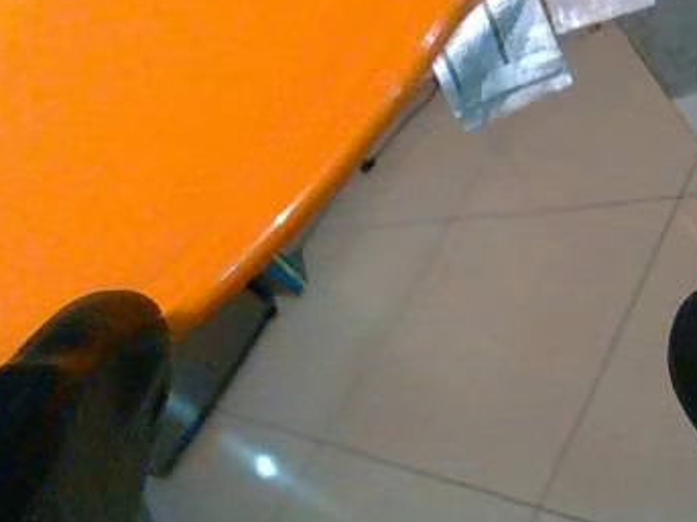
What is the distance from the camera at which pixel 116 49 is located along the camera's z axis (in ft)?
0.703

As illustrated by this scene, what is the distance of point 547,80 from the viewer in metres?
0.487

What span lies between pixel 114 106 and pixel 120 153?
0.78 inches

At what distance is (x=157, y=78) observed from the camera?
0.191m

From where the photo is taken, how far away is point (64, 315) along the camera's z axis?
3.73 inches

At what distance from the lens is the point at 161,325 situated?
100 mm

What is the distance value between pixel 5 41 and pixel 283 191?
176 mm

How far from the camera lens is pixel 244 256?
119mm

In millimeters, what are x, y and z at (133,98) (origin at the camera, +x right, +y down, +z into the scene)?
(-51, -39, 196)

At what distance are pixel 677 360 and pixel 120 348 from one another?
69 millimetres

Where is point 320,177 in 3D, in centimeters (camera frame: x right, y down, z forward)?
(-0.4, -1.2, 11.6)

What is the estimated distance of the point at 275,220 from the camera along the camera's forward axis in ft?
0.387

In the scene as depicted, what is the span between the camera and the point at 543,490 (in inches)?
42.76

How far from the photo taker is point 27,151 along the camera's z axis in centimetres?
22.1

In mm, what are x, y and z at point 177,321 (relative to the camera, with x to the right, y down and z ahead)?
(-26, 9, 124)
